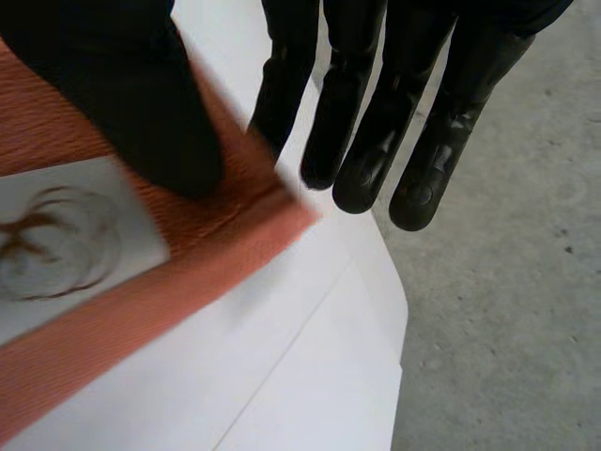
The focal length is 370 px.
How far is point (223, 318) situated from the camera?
0.546ft

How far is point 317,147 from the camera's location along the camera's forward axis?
14.0 centimetres

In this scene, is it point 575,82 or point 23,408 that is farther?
point 575,82

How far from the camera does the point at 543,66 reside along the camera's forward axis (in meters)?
0.42

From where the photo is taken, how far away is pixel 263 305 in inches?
7.74

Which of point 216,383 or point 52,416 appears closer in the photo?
point 52,416

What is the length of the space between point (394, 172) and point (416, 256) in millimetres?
123

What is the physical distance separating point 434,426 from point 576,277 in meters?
0.30

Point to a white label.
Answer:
(67, 235)

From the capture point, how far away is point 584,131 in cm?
42.2

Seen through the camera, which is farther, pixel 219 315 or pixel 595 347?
pixel 595 347

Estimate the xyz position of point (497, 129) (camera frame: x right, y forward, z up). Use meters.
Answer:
(0.246, 0.452, 0.115)

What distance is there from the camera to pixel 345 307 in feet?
0.96

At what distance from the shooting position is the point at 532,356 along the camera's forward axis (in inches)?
19.49

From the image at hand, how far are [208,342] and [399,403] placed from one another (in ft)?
1.72

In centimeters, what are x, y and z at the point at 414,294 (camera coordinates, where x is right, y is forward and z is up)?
(16.9, 53.4, -10.4)

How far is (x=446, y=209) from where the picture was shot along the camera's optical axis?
0.49 metres

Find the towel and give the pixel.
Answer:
(142, 292)

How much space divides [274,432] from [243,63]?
0.868 feet
